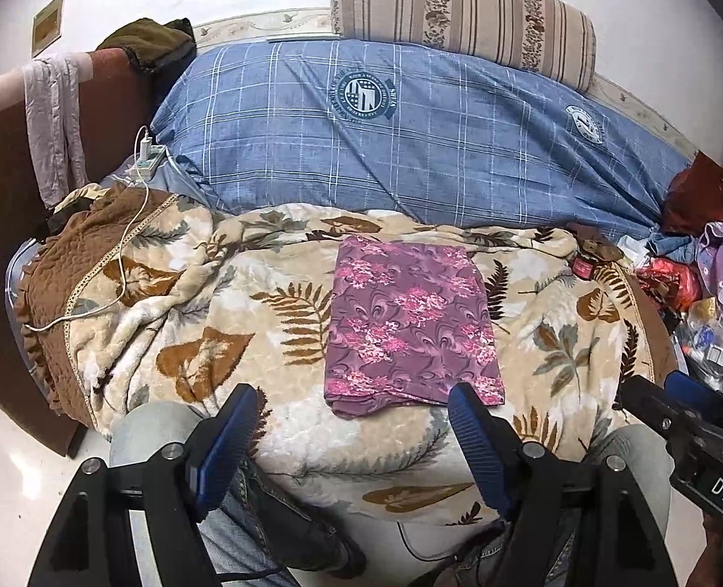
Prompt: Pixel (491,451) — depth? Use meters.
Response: That's 0.075 m.

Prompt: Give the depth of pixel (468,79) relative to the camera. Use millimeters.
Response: About 557 mm from the camera.

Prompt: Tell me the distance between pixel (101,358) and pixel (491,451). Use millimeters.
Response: Approximately 458 mm.

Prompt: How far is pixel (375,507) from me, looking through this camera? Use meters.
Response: I'd say 0.404 m.

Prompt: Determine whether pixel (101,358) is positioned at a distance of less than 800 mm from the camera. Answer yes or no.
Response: yes

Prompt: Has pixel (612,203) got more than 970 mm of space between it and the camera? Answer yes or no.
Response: no

